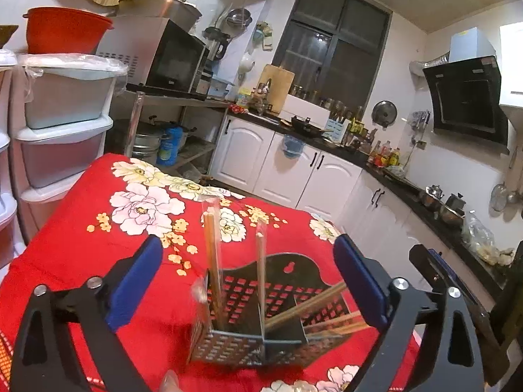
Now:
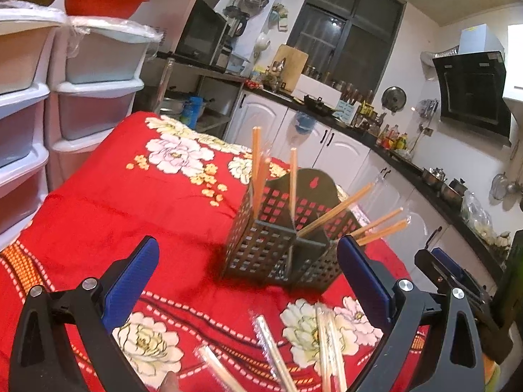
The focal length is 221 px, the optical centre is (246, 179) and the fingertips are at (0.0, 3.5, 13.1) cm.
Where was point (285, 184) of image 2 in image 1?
[252, 273]
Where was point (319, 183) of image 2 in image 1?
[296, 267]
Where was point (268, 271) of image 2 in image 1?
[238, 360]
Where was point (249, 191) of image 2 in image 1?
[210, 280]
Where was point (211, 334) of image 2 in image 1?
out of view
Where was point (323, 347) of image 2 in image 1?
out of view
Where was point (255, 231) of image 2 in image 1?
[212, 336]
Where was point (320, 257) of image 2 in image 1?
[296, 349]
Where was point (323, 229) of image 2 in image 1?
[299, 318]
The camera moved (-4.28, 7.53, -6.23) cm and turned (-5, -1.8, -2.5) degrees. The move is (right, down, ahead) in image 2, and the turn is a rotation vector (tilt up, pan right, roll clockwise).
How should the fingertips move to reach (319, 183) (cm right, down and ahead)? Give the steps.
In image 1: (296, 267)
Lens distortion: too large to triangulate
Depth ≈ 29.8 cm
Right of the camera ≈ 10.3 cm
Down from the camera ≈ 0.6 cm
From the fingertips = (right, down, depth) − fingertips = (10.3, 0.6, 29.8) − (0.0, 3.5, 13.1) = (10.3, -2.9, 16.7) cm
Is that point where the fingertips would close? no
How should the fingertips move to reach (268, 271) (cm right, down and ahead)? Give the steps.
In image 1: (238, 360)
Lens distortion: too large to triangulate
Depth ≈ 28.0 cm
Right of the camera ≈ 3.0 cm
Down from the camera ≈ 12.6 cm
From the fingertips = (right, down, depth) − fingertips = (3.0, 12.6, 28.0) − (0.0, 3.5, 13.1) = (3.0, 9.1, 14.9) cm
Is that point where the fingertips would close? no
